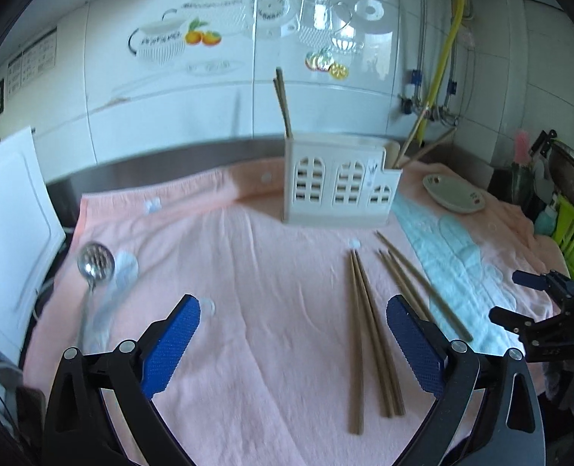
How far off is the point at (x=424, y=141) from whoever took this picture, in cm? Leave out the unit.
53.9
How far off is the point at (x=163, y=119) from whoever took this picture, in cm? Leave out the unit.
34.4
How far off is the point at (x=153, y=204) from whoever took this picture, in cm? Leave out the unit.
38.9
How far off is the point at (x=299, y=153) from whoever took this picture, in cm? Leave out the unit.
31.3
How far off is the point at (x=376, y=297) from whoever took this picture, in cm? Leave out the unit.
26.9
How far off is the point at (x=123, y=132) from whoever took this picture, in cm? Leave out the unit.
32.6
